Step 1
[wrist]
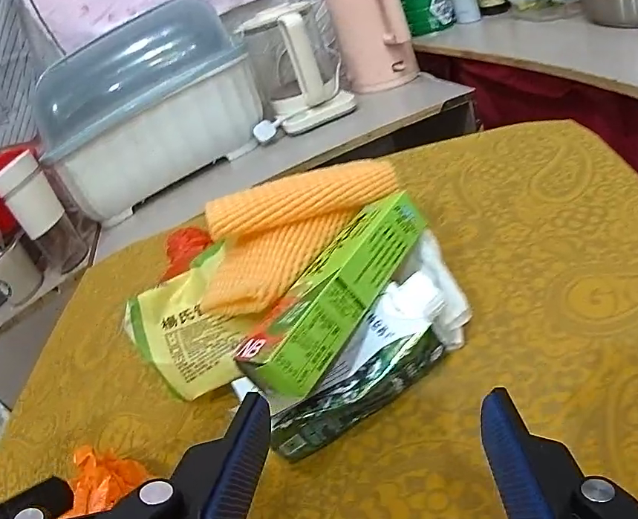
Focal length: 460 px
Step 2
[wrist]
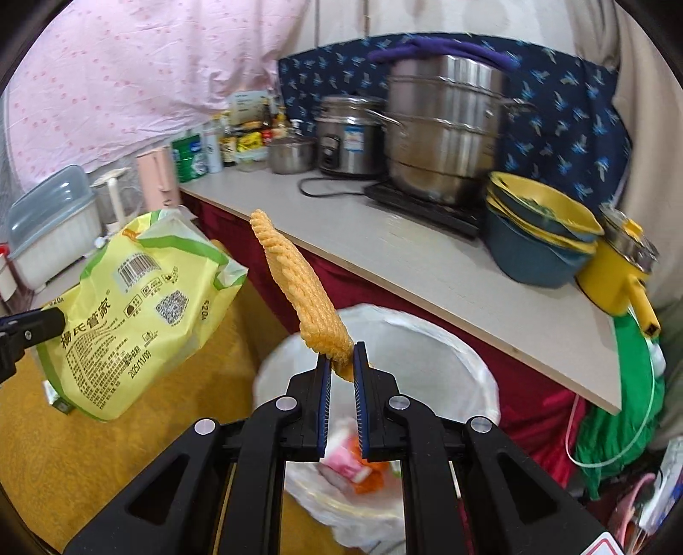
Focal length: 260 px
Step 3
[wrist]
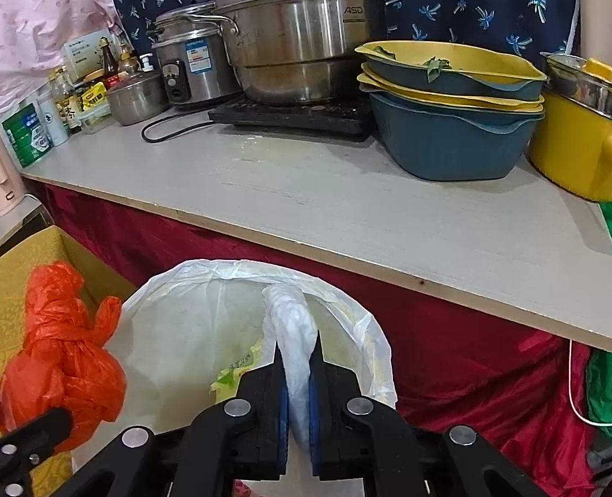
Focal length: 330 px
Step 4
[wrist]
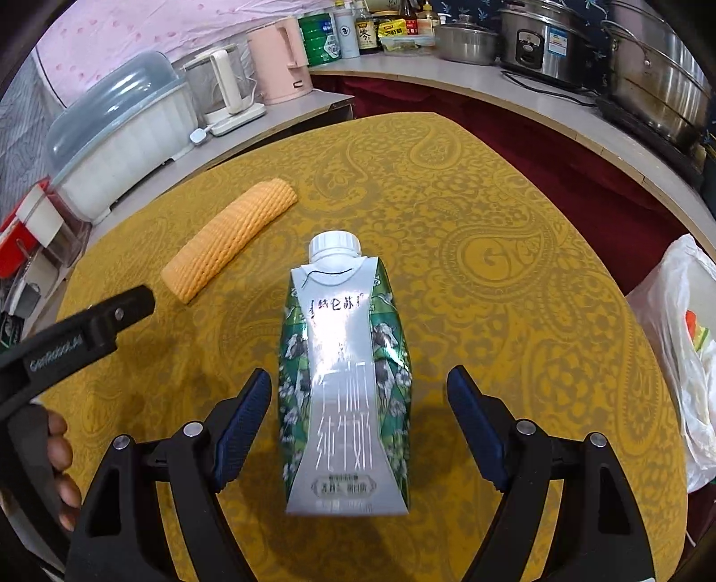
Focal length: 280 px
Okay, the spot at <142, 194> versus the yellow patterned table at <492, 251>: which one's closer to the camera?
the yellow patterned table at <492, 251>

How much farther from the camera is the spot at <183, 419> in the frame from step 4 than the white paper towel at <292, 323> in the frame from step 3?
0.037 m

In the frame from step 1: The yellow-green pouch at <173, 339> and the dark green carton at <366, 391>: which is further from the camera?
the yellow-green pouch

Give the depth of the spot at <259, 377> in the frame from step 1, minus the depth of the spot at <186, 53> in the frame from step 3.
-0.363 m

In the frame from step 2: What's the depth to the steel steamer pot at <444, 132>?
0.398 m

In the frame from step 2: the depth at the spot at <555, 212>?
0.397 m

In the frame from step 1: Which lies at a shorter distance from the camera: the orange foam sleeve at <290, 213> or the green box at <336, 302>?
the green box

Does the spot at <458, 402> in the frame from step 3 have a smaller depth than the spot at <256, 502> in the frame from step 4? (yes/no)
no

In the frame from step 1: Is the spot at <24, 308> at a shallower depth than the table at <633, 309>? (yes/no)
no

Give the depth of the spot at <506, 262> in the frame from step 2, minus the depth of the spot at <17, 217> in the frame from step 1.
-0.233 m

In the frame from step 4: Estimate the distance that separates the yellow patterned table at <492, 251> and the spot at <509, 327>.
0.060 m

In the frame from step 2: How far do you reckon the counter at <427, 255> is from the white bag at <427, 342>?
0.168 m

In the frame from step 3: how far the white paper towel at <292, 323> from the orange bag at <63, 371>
0.131 m

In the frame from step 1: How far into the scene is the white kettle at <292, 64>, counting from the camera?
0.768 m

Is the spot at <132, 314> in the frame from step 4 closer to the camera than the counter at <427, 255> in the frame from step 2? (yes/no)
yes

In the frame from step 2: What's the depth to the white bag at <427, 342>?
0.325 m

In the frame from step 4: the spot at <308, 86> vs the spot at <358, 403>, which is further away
the spot at <308, 86>

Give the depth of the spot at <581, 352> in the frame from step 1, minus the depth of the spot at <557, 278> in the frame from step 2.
-0.106 m

